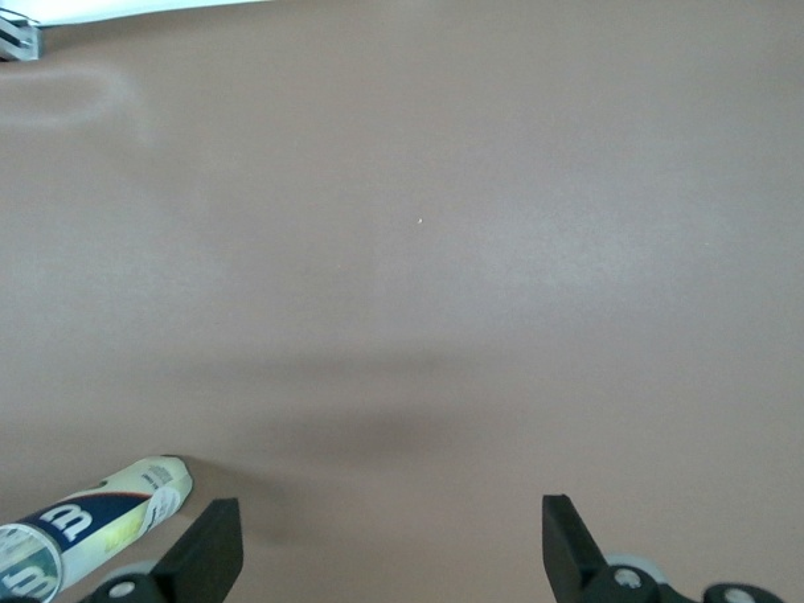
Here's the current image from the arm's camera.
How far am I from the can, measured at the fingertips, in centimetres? 40.4 centimetres.
